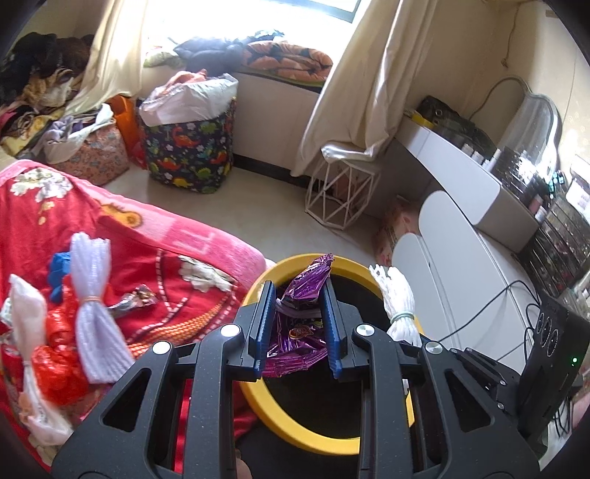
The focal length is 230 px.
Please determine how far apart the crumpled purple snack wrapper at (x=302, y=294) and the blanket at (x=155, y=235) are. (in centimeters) 27.0 centimeters
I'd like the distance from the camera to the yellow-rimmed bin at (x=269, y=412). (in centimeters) 14.7 centimeters
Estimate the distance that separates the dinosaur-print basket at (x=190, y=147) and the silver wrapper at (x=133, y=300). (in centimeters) 94.5 centimeters
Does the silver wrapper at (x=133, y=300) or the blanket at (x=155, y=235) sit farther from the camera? The blanket
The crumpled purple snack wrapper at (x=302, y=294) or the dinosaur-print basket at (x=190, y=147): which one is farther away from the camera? The dinosaur-print basket
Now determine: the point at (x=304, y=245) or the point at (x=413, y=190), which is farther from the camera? The point at (x=413, y=190)
